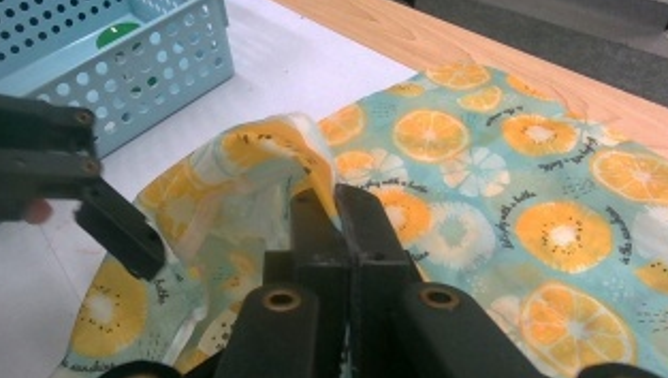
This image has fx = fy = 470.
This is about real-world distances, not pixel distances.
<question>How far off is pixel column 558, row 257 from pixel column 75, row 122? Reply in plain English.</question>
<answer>roughly 24.8 cm</answer>
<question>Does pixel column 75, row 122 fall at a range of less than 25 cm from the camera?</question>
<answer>yes</answer>
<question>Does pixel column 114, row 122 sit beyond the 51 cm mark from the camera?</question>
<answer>no</answer>
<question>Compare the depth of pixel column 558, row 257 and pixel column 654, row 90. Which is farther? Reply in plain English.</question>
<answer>I'd go with pixel column 654, row 90.</answer>
